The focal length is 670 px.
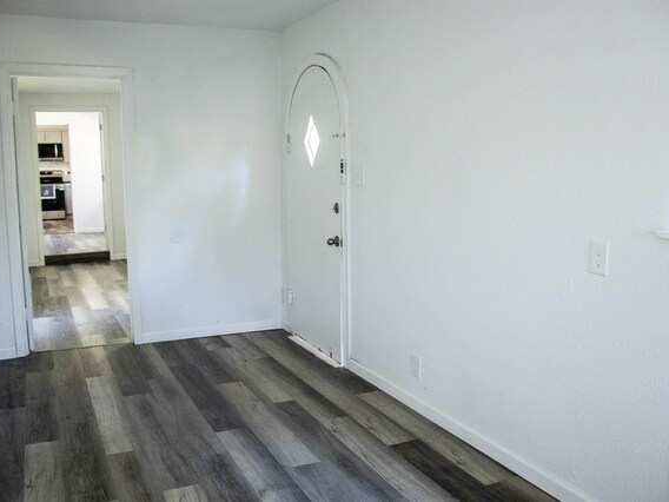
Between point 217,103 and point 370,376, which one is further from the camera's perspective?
point 217,103

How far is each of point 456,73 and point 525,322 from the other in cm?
124

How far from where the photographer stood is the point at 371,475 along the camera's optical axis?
3.03 metres

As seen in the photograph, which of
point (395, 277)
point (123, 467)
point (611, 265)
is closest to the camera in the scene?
point (611, 265)

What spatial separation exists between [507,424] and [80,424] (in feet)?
7.39

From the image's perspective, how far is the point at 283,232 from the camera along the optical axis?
5.61m

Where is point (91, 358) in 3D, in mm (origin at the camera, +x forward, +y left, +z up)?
(4931, 1774, -786)

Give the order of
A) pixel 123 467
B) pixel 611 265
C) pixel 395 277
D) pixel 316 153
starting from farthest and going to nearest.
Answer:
pixel 316 153 → pixel 395 277 → pixel 123 467 → pixel 611 265

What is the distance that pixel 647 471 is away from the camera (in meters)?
2.35

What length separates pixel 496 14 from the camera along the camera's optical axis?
9.68 ft

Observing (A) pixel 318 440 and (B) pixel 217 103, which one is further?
(B) pixel 217 103

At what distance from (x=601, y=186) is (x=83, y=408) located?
121 inches

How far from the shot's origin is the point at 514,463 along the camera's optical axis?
9.86 ft

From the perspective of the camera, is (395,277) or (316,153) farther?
(316,153)

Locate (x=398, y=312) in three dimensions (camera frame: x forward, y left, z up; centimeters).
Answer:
(393, -37, -36)

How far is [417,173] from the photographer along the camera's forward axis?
3.64 metres

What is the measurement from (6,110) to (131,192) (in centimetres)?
101

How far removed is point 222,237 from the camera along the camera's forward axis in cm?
548

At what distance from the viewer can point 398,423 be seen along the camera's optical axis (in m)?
3.61

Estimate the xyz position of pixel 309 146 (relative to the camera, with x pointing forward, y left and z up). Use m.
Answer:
(4.94, 0.19, 0.76)

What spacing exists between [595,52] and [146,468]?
2.60m

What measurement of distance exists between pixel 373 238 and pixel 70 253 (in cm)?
734

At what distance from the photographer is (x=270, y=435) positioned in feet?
11.5
